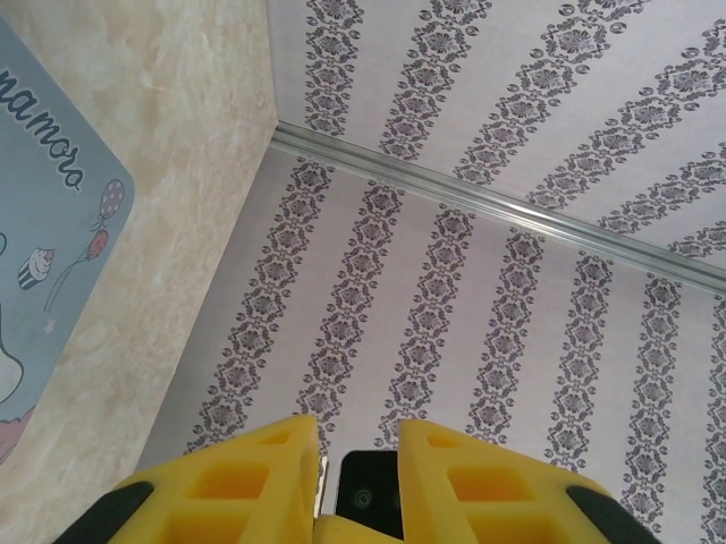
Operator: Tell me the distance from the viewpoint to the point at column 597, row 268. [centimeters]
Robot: About 80.6 cm
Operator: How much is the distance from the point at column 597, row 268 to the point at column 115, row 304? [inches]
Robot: About 30.5 in
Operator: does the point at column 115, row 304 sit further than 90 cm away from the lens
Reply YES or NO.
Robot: NO
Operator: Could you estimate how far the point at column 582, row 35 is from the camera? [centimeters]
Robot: About 46.8 cm
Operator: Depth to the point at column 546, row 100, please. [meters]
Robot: About 0.565 m
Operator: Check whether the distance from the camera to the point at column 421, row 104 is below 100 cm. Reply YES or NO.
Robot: YES
